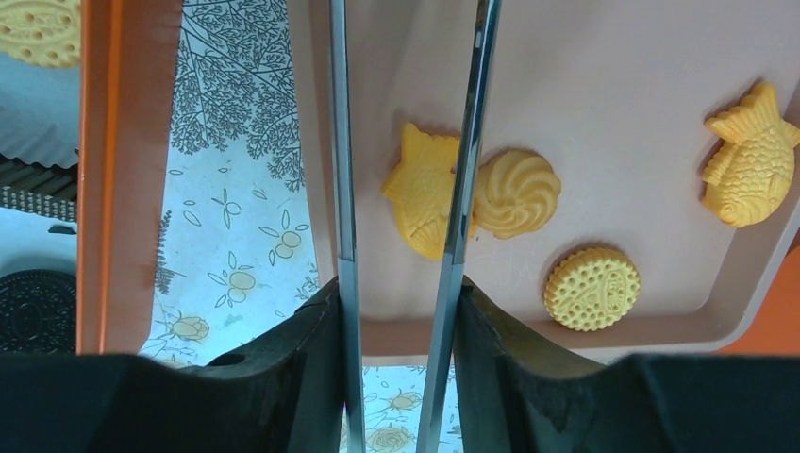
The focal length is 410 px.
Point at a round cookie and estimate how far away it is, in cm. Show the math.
Position in the image: (592, 285)
Edges: (559, 322), (625, 256)
Apparent size = √((625 − 559)² + (322 − 256)²) = 93 px
Actual size ≈ 4.7 cm
Depth = focal length × actual size ÷ apparent size = 410 × 4.7 ÷ 93 = 20.7 cm
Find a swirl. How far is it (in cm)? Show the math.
Position in the image: (518, 184)
Edges: (514, 236), (521, 150)
Apparent size = √((521 − 514)² + (236 − 150)²) = 86 px
Actual size ≈ 3.9 cm
Depth = focal length × actual size ÷ apparent size = 410 × 3.9 ÷ 86 = 18.6 cm
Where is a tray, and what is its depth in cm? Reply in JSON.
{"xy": [618, 70], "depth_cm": 17.1}
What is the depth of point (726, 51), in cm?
17.2
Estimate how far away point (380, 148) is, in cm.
17.5
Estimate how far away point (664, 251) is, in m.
0.21
